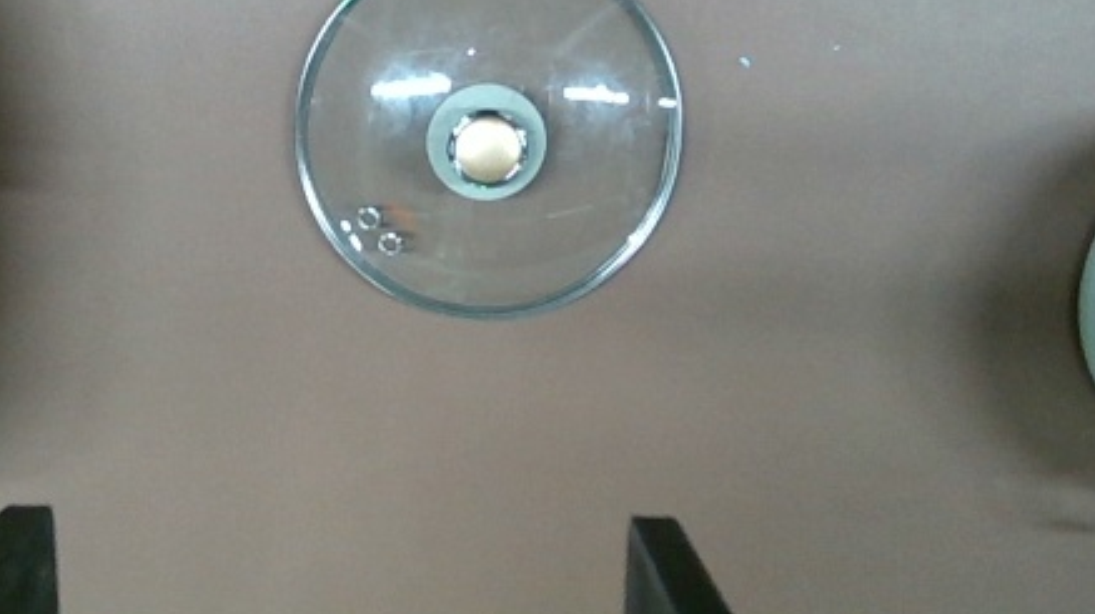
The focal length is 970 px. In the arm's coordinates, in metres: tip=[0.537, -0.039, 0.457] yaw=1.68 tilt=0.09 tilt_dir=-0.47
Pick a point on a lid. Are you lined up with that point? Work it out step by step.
Lid: pixel (487, 104)
Where the gripper would land: (423, 181)
Gap right in the picture ≈ 0.039 m
Gap up in the picture ≈ 0.052 m
Picture right, in the arm's axes = (cos(yaw), sin(yaw)) = (cos(1.68), sin(1.68)) = (-0.109, 0.994)
Picture up, in the arm's axes = (-sin(yaw), cos(yaw)) = (-0.994, -0.109)
Move = gap right · picture right + gap up · picture up = 0.039 · (-0.109, 0.994) + 0.052 · (-0.994, -0.109) = (-0.056, 0.033) m
New position = tip + move = (0.537, -0.039) + (-0.056, 0.033) = (0.481, -0.006) m
Length of the move = √((-0.056)² + 0.033²) = 0.065 m
Lined up (within 0.02 m)? 0.065 ≥ 0.02, so no
